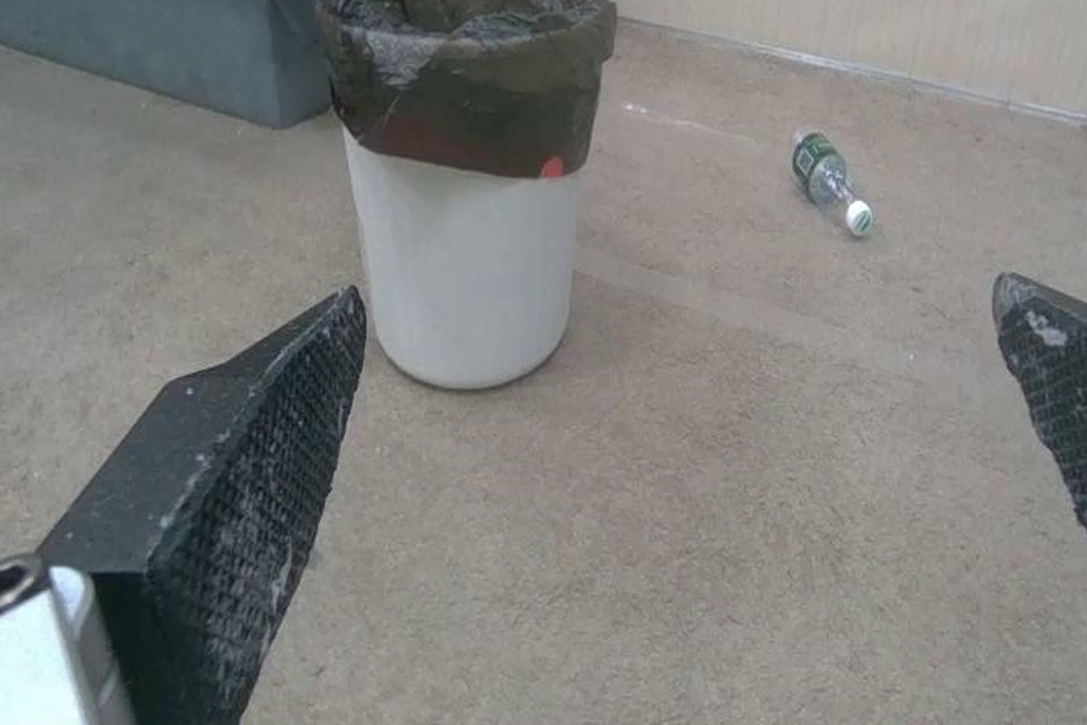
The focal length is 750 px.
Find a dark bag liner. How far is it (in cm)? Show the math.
Location: (465, 54)
Opposite edges: (329, 60), (599, 68)
Size in pixels = √((599 - 329)² + (68 - 60)²) = 270 px
Actual size ≈ 21.2 cm
Distance from the camera = focal length × actual size / size in pixels = 750 × 21.2 / 270 = 58.9 cm
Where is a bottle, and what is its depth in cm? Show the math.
Location: (822, 177)
Opposite edges: (794, 136), (866, 233)
Size in pixels = √((866 - 794)² + (233 - 136)²) = 121 px
Actual size ≈ 15.7 cm
Distance from the camera = focal length × actual size / size in pixels = 750 × 15.7 / 121 = 97.3 cm
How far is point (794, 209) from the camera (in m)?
1.020
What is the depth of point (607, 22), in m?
0.641
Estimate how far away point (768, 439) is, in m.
0.675
